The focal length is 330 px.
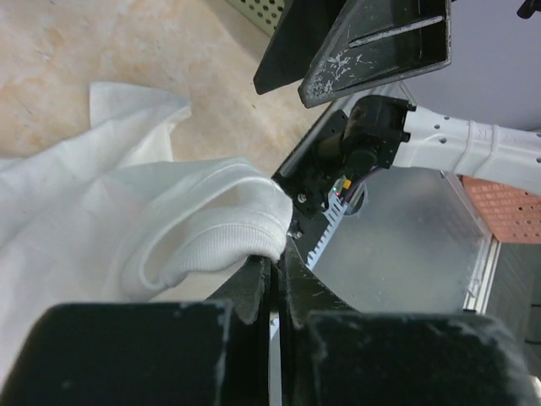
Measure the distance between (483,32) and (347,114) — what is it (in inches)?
10.68

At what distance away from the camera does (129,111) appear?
368 millimetres

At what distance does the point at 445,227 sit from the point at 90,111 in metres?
0.692

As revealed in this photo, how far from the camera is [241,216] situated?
125mm

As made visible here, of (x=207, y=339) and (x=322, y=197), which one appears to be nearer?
(x=207, y=339)

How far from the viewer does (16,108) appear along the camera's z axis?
0.309 m

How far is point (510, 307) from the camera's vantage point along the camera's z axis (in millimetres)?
2804

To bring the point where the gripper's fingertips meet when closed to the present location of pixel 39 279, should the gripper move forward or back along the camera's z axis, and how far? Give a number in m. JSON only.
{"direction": "forward", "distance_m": 0.119}

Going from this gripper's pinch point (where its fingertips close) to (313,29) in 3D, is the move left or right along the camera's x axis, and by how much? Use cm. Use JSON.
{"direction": "right", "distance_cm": 2.6}

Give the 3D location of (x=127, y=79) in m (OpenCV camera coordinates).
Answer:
(-0.168, -0.141, 0.372)

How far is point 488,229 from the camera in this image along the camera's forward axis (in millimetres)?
827

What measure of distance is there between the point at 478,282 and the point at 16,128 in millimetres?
885

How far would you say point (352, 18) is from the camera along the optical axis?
0.531ft

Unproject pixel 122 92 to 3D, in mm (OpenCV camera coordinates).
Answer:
(-170, -124, 366)

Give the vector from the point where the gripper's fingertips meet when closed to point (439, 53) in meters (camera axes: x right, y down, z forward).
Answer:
(0.086, -0.098, 0.024)

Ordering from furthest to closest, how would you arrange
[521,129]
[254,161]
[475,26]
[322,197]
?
[521,129]
[475,26]
[322,197]
[254,161]

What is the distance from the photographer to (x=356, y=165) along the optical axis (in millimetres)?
424

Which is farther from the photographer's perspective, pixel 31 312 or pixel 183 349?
pixel 31 312

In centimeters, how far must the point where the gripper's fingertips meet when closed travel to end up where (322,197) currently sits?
35.7

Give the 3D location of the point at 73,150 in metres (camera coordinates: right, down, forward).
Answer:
(-0.202, -0.054, 0.329)

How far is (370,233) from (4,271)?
490 millimetres

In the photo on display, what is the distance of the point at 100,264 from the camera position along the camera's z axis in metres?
0.263

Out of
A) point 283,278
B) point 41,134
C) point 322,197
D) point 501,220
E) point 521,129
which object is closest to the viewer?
point 283,278

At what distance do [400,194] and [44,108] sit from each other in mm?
569

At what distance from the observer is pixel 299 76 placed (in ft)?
0.805

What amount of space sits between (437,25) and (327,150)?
1.025 feet

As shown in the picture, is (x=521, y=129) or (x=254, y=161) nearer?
(x=254, y=161)
